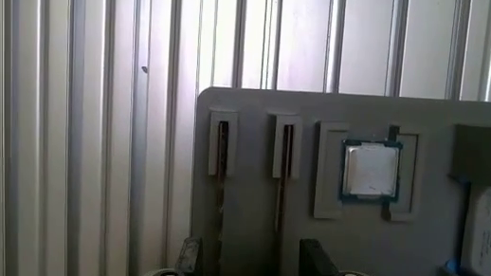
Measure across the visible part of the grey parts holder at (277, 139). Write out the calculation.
Real span: about 17.0 cm
Edges: (193, 214), (460, 228)
Span in the image = sqrt((460 - 193)^2 + (228 - 214)^2) = 267 px
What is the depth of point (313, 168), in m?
0.23
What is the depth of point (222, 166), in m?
0.21
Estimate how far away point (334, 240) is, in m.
0.24
